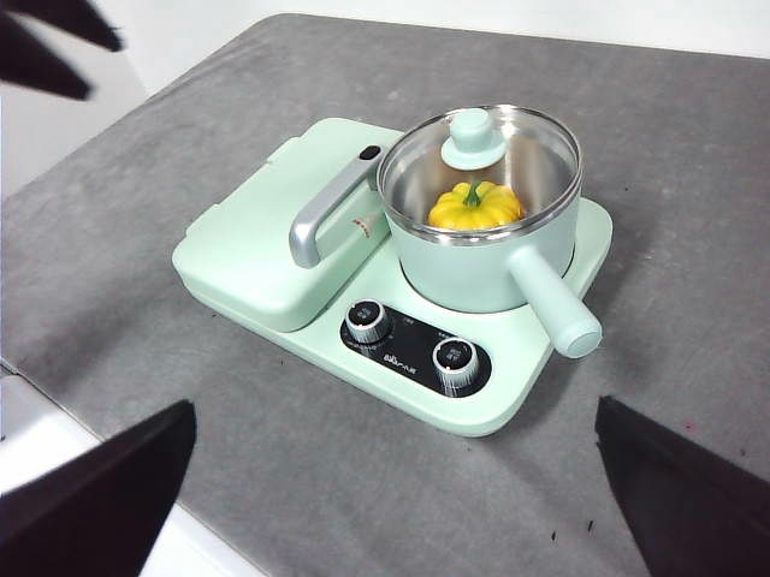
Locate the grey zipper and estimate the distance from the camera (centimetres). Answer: I don't see any grey zipper in this image.
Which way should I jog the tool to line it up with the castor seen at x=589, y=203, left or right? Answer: I don't see the castor anywhere in the frame.
How far are you from the pumpkin? Measure from the fingertips. Answer: It measures 34 centimeters.
